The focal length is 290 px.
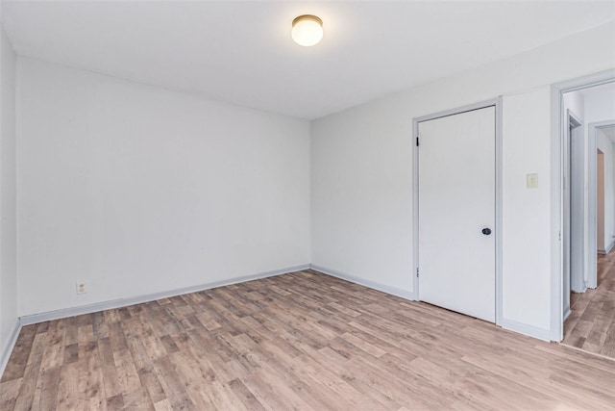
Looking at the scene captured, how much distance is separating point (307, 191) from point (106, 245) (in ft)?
9.81

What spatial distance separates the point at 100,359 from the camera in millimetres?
2236

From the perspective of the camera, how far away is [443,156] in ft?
10.6

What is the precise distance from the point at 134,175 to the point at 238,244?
1.61m

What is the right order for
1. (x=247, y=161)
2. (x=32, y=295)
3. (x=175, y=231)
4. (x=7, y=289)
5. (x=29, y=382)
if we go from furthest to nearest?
1. (x=247, y=161)
2. (x=175, y=231)
3. (x=32, y=295)
4. (x=7, y=289)
5. (x=29, y=382)

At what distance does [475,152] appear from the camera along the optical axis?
2961 millimetres

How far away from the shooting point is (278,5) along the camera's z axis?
1992mm

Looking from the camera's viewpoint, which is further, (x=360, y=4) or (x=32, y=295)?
(x=32, y=295)

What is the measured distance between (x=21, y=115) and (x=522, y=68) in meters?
4.65

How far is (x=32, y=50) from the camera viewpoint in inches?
104

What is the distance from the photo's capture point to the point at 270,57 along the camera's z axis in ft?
8.94

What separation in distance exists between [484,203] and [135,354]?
11.2ft

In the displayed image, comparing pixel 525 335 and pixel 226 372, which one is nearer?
pixel 226 372

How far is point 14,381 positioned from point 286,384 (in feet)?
6.00

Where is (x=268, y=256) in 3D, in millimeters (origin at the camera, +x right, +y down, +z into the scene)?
(-610, 799, 4562)

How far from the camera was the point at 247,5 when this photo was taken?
1.99m

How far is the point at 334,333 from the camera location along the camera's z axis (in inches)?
105

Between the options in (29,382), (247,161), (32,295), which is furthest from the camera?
(247,161)

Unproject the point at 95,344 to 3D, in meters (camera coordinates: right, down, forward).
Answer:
(-1.80, 1.17, 2.47)

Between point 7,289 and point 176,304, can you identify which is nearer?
point 7,289

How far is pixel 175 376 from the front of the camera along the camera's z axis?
2.02 metres

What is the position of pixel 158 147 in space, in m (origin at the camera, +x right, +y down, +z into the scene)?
(-1.81, -0.70, 3.52)

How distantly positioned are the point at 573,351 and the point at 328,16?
10.6 feet
